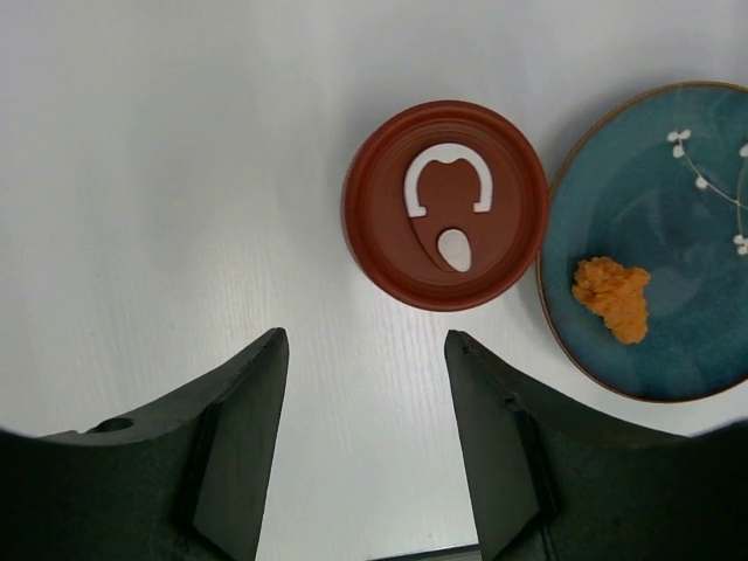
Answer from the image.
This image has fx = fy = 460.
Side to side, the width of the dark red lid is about 0.112 m.
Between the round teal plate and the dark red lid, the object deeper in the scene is the round teal plate.
